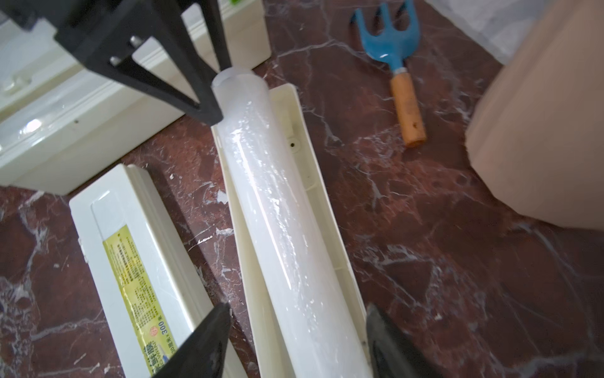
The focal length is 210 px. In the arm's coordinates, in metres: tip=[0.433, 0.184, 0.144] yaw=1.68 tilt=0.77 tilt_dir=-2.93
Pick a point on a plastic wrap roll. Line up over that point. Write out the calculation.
Plastic wrap roll: pixel (305, 292)
Spot straight below the gripper: (304, 293)
Gap right in the picture ≈ 0.000 m
Gap up in the picture ≈ 0.001 m
Picture right, in the arm's axes = (cos(yaw), sin(yaw)) = (cos(1.68), sin(1.68)) = (-0.109, 0.994)
Picture up, in the arm's axes = (-sin(yaw), cos(yaw)) = (-0.994, -0.109)
Move = gap right × picture right + gap up × picture up = 0.000 × (-0.109, 0.994) + 0.001 × (-0.994, -0.109) = (-0.001, 0.000) m
Target = tip + move = (0.433, 0.184) + (-0.001, 0.000) = (0.432, 0.184) m
Distance to move = √((-0.001)² + 0.000²) = 0.001 m
Already lined up (within 0.02 m)? 0.001 < 0.02, so yes
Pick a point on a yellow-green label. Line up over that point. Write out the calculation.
Yellow-green label: pixel (152, 329)
Spot straight below the gripper: (304, 293)
Gap right in the picture ≈ -0.147 m
Gap up in the picture ≈ -0.038 m
Picture right, in the arm's axes = (cos(yaw), sin(yaw)) = (cos(1.68), sin(1.68)) = (-0.109, 0.994)
Picture up, in the arm's axes = (-sin(yaw), cos(yaw)) = (-0.994, -0.109)
Move = gap right × picture right + gap up × picture up = -0.147 × (-0.109, 0.994) + (-0.038) × (-0.994, -0.109) = (0.054, -0.142) m
Target = tip + move = (0.433, 0.184) + (0.054, -0.142) = (0.487, 0.042) m
Distance to move = √(0.054² + (-0.142)²) = 0.152 m
Already lined up (within 0.02 m)? 0.152 ≥ 0.02, so no
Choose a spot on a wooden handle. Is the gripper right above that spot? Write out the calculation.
Wooden handle: pixel (401, 84)
Spot straight below the gripper: (304, 293)
Gap right in the picture ≈ 0.110 m
Gap up in the picture ≈ 0.201 m
Picture right, in the arm's axes = (cos(yaw), sin(yaw)) = (cos(1.68), sin(1.68)) = (-0.109, 0.994)
Picture up, in the arm's axes = (-sin(yaw), cos(yaw)) = (-0.994, -0.109)
Move = gap right × picture right + gap up × picture up = 0.110 × (-0.109, 0.994) + 0.201 × (-0.994, -0.109) = (-0.212, 0.087) m
Target = tip + move = (0.433, 0.184) + (-0.212, 0.087) = (0.221, 0.271) m
Distance to move = √((-0.212)² + 0.087²) = 0.229 m
Lined up (within 0.02 m)? 0.229 ≥ 0.02, so no
